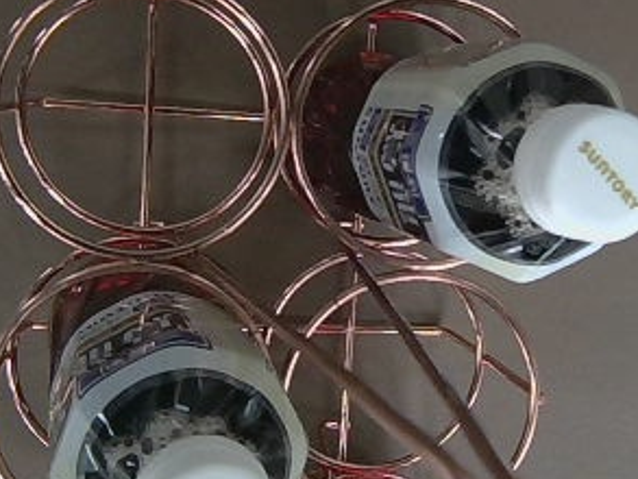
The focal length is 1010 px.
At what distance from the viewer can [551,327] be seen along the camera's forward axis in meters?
0.449

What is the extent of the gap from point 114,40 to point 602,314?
241 mm

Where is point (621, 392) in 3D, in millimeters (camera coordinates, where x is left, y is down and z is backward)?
(-138, 70, -456)

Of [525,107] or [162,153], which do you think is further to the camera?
[162,153]

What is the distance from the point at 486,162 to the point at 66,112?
0.218 m

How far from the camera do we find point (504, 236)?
0.852 feet

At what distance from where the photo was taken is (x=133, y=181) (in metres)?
0.424

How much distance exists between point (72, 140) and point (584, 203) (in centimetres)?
25.1

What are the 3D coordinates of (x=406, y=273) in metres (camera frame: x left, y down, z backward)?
(-0.037, 0.014, -0.433)

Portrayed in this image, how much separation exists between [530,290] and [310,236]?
101 millimetres

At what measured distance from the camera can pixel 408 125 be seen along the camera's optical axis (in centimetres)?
29.1

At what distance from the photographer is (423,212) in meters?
0.282

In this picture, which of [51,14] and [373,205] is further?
[51,14]

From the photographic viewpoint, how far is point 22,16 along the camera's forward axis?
40.7 cm

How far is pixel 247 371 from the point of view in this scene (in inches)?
10.74

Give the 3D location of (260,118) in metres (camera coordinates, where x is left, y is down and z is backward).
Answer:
(0.024, -0.050, -0.420)

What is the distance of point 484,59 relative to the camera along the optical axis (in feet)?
0.900

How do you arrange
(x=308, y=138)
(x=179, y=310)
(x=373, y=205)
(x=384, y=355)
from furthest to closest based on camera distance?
(x=384, y=355) > (x=308, y=138) > (x=373, y=205) > (x=179, y=310)

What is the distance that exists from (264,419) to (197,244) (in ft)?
0.499

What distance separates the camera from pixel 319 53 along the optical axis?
0.404 meters

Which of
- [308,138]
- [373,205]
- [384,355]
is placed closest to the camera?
[373,205]

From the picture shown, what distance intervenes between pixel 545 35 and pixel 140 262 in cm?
19.5

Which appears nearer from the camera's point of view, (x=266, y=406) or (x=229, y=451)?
(x=229, y=451)
